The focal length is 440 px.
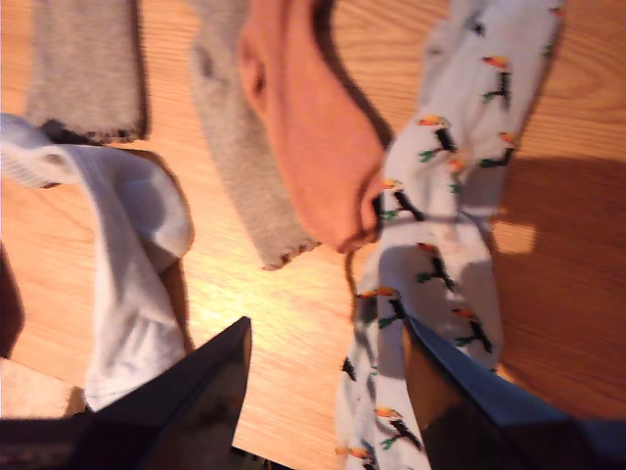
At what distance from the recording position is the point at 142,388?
89 mm

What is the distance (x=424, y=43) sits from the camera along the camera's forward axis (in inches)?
11.35

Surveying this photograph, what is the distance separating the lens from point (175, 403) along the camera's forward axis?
0.272 ft

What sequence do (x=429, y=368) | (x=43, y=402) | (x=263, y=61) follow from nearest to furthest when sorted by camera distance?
(x=429, y=368) → (x=263, y=61) → (x=43, y=402)

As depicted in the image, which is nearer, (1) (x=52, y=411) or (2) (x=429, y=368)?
(2) (x=429, y=368)

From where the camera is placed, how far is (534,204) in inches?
10.84

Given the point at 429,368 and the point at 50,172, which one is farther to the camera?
the point at 50,172

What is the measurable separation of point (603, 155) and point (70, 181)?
340mm

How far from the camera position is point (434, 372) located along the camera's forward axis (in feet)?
0.34

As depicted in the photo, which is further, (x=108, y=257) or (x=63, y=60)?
(x=63, y=60)

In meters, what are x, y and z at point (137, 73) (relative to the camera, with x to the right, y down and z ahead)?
(-0.121, -0.108, 0.296)

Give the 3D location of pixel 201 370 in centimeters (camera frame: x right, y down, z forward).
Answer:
(-2.6, 2.9, 9.6)

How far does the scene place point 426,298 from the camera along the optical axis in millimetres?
254

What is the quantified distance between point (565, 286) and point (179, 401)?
0.842 ft

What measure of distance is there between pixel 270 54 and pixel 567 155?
193 millimetres

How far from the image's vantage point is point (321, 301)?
28.5cm

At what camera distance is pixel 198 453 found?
9.0 centimetres

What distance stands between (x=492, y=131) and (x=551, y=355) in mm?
140

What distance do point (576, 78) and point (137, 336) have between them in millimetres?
312

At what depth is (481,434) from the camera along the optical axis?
0.08 metres

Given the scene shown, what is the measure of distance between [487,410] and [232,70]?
0.26 meters

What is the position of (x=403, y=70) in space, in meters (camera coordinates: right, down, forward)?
(0.054, -0.108, 0.288)

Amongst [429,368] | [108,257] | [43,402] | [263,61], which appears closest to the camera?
[429,368]
